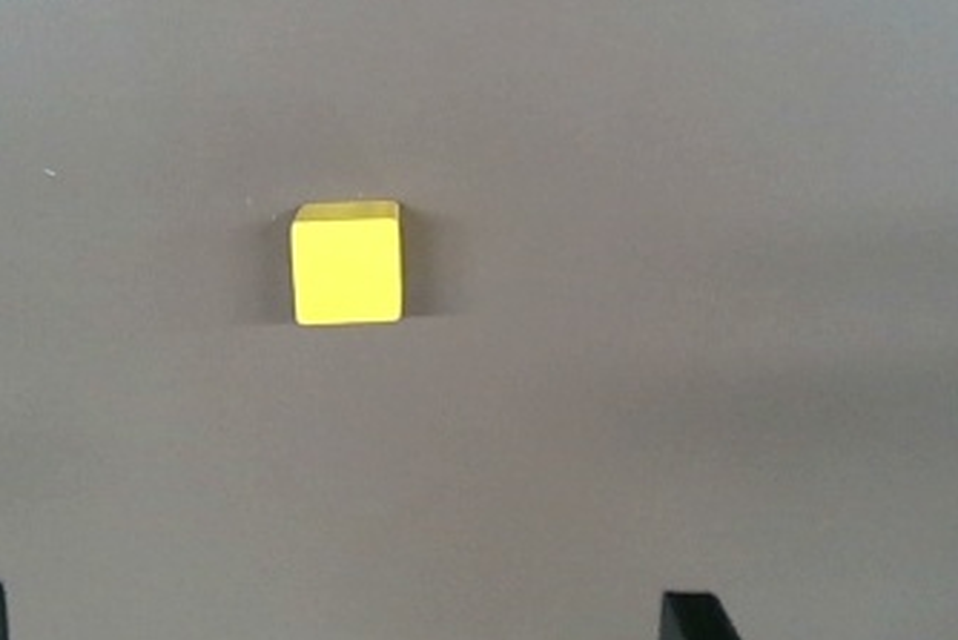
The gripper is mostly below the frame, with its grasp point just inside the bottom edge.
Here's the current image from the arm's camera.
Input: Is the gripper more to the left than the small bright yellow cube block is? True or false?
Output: False.
